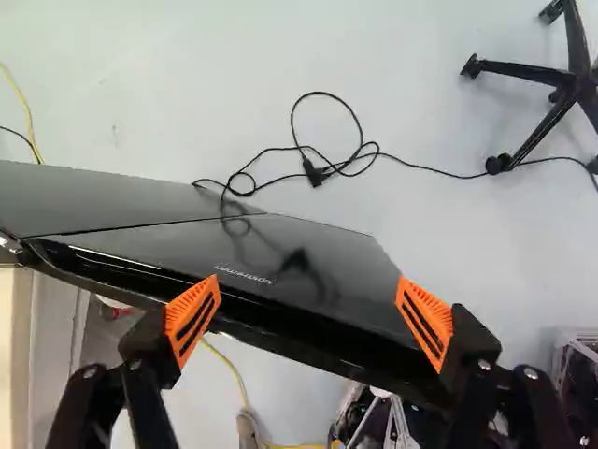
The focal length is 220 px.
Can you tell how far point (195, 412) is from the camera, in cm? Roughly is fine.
120
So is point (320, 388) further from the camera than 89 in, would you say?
no
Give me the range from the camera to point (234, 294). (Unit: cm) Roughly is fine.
22
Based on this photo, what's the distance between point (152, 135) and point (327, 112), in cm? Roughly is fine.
86
